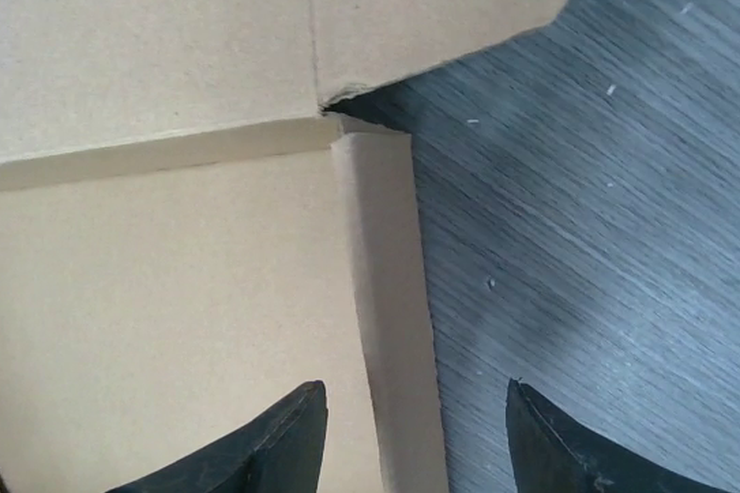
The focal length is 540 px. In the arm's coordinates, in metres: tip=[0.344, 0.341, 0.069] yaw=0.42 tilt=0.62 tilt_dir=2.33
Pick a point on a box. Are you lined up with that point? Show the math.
Box: pixel (206, 237)
Where the gripper would land if it went straight down: (445, 332)
Offset right in the image ≈ -0.096 m
Offset up in the image ≈ 0.033 m
Image right, in the arm's axes = (cos(yaw), sin(yaw)) = (cos(0.42), sin(0.42)) = (0.913, 0.408)
Image up, in the arm's axes = (-sin(yaw), cos(yaw)) = (-0.408, 0.913)
Move = offset right × image right + offset up × image up = -0.096 × (0.913, 0.408) + 0.033 × (-0.408, 0.913) = (-0.101, -0.009) m
Goal = tip + move = (0.344, 0.341) + (-0.101, -0.009) = (0.243, 0.332) m
Length of the move = √((-0.101)² + (-0.009)²) = 0.101 m
Lined up (within 0.02 m)? 0.101 ≥ 0.02, so no
